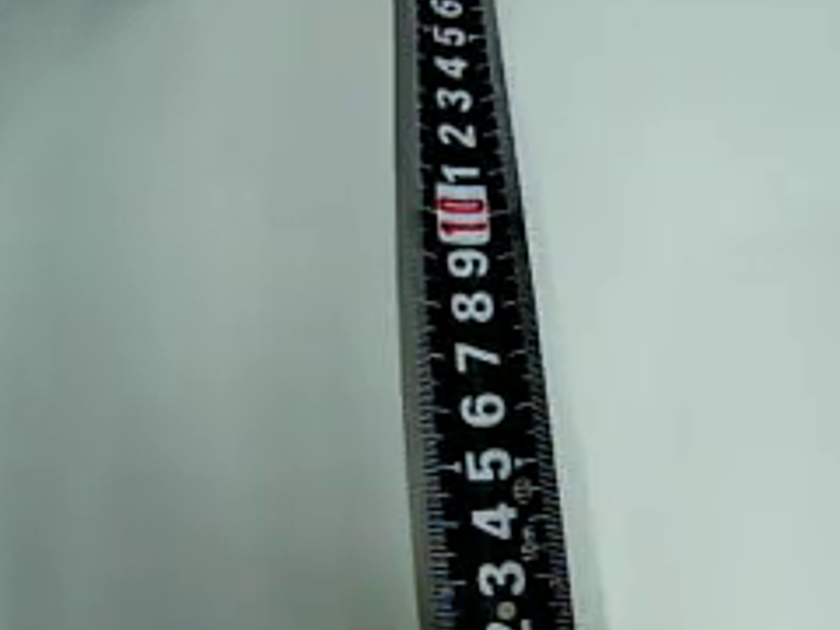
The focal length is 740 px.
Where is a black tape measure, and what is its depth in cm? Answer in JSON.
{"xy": [488, 495], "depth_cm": 11.9}
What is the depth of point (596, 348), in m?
0.145
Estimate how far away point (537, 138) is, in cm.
16.1
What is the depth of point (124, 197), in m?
0.159
